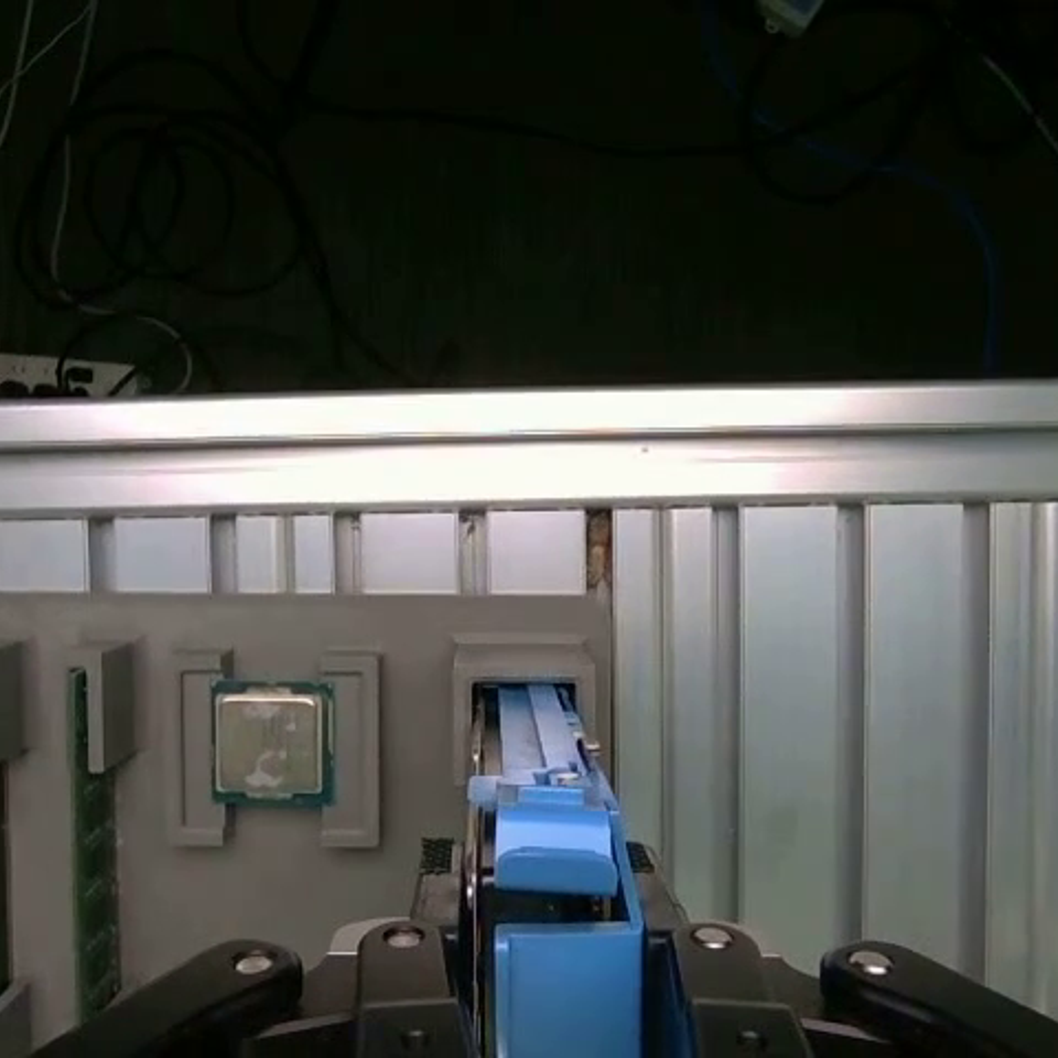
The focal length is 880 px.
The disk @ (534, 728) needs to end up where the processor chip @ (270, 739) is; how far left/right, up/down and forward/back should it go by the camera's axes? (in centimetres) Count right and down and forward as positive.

[-7.5, +1.7, +6.4]

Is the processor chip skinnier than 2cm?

no

